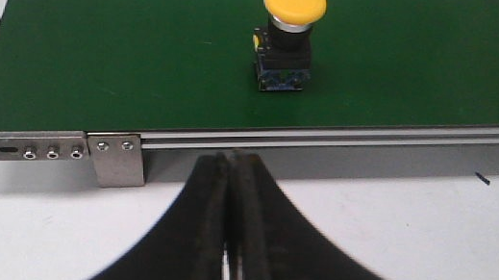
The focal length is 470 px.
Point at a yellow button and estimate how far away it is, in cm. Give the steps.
Location: (296, 2)
Edge pixels: (264, 2), (326, 2)
Apparent size = 326 − 264 = 62 px
Physical size ≈ 3.8 cm
Depth = focal length × physical size ÷ apparent size = 470 × 3.8 ÷ 62 = 28.8 cm
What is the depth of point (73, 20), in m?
0.366
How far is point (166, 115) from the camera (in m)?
0.314
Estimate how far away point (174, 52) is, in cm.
35.2
